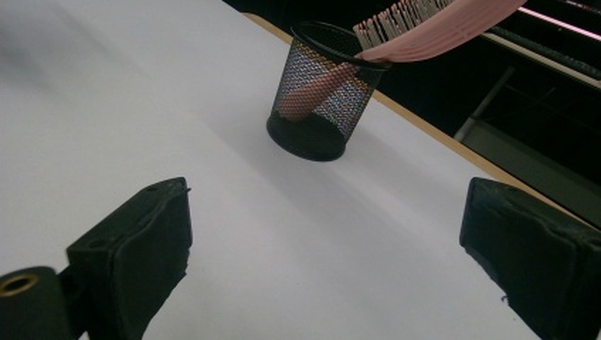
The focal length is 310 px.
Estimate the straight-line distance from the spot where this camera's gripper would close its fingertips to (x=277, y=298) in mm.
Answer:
89

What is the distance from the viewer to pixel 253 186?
0.23 m

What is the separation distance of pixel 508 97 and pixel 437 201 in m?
1.46

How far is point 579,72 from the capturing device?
110.6 centimetres

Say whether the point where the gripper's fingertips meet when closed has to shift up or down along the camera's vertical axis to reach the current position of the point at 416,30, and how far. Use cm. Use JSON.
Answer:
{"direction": "up", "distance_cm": 9.1}

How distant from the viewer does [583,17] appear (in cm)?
115.5

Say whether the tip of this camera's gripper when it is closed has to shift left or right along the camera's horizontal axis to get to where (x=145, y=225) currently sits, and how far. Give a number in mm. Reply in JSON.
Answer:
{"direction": "left", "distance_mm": 42}

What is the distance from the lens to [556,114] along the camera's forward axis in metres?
1.38

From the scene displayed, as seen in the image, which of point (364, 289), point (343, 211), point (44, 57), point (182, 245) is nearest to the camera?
point (182, 245)

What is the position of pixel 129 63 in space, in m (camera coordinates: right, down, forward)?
(-0.174, -0.109, 0.313)

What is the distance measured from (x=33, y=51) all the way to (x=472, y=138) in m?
1.70

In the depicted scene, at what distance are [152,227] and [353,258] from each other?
0.17 meters

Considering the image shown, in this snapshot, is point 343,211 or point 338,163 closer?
point 343,211

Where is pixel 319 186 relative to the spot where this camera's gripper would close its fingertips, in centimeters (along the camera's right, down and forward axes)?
(0.8, 0.7, 14.6)

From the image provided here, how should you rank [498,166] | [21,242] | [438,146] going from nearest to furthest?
[21,242]
[438,146]
[498,166]

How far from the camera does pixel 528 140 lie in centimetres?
145.8

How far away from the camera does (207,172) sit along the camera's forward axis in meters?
0.23

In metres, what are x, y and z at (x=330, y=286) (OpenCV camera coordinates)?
(0.019, 0.071, 0.187)

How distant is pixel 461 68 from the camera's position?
4.801 feet

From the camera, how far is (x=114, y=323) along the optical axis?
0.190 feet

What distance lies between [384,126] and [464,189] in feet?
0.39

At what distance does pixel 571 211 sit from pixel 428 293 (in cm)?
172.9

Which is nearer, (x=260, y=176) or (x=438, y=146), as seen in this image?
(x=260, y=176)

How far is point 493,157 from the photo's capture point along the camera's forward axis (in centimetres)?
154.6

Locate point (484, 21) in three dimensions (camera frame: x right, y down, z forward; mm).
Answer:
(111, -89, 184)

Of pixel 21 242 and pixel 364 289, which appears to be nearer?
pixel 21 242

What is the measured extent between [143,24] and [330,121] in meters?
0.30
